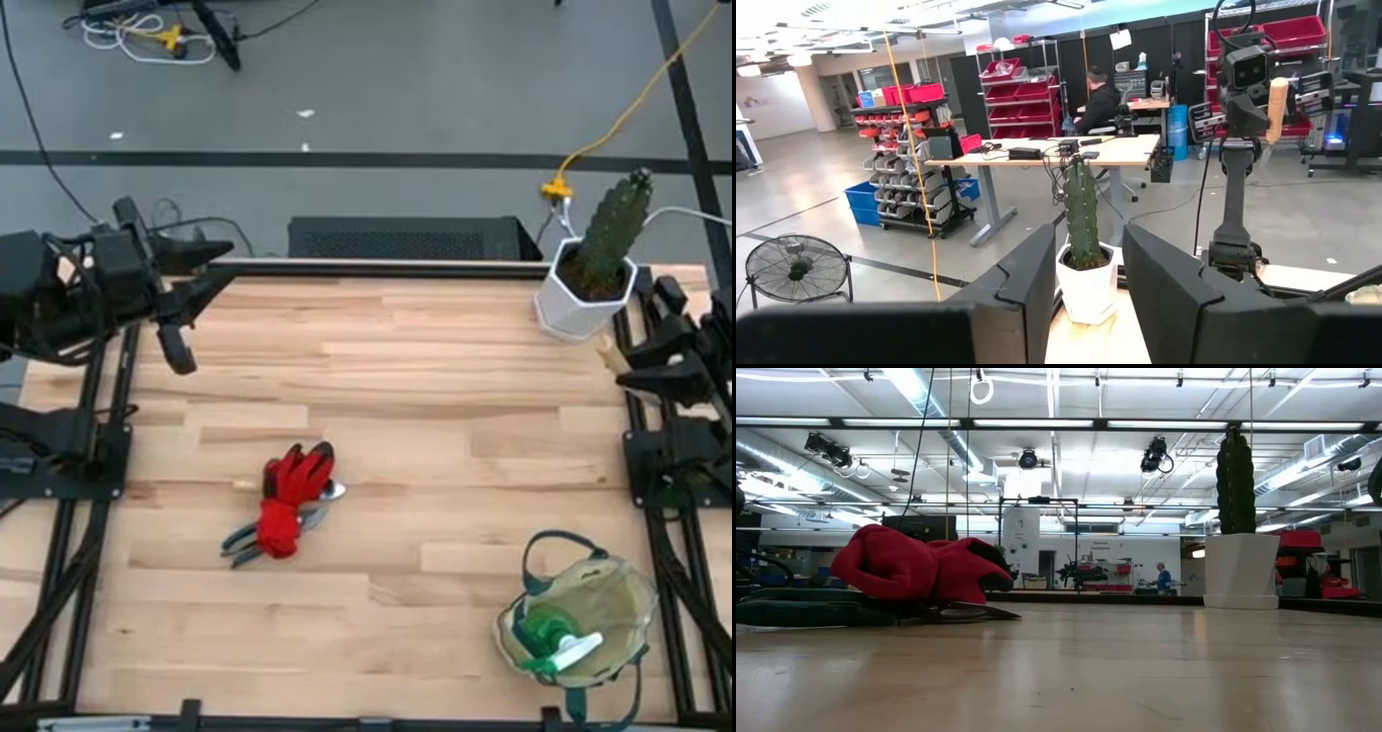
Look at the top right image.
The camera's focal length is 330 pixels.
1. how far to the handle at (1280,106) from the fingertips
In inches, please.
Around 14.9 inches
